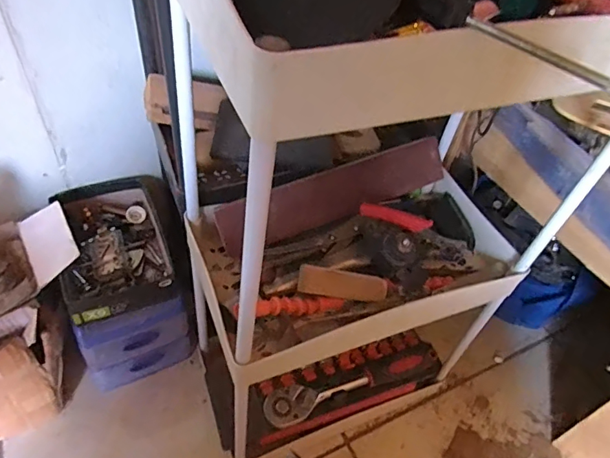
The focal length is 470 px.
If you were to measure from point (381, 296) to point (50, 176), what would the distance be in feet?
1.44

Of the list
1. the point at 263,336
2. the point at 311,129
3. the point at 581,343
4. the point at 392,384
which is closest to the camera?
the point at 311,129

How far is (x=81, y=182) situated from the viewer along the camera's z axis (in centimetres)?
61.8

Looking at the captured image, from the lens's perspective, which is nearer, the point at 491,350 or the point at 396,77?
the point at 396,77

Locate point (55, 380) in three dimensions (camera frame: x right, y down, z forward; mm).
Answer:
(-310, 187, 579)

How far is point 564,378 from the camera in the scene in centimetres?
71.7

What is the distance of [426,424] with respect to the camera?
0.66 metres

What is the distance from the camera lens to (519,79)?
0.809 feet

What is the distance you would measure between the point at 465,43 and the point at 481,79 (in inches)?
1.08

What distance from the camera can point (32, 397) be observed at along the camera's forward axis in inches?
22.36

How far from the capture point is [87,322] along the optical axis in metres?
0.53

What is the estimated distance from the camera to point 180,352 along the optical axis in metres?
0.66

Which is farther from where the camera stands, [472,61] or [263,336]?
[263,336]

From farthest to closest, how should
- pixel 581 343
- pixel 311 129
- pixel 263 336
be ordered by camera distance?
1. pixel 581 343
2. pixel 263 336
3. pixel 311 129

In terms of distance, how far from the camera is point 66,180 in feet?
1.99

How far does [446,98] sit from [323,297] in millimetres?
258

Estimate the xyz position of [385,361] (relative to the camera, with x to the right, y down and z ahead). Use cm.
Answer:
(10.6, 17.5, 61.8)

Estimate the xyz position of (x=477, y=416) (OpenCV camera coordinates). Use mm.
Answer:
(248, 270, 671)

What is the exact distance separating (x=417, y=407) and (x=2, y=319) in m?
0.54

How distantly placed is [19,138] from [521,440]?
0.76m

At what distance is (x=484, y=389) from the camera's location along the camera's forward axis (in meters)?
0.70

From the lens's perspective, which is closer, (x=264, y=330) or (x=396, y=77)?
(x=396, y=77)

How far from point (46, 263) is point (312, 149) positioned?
12.88 inches
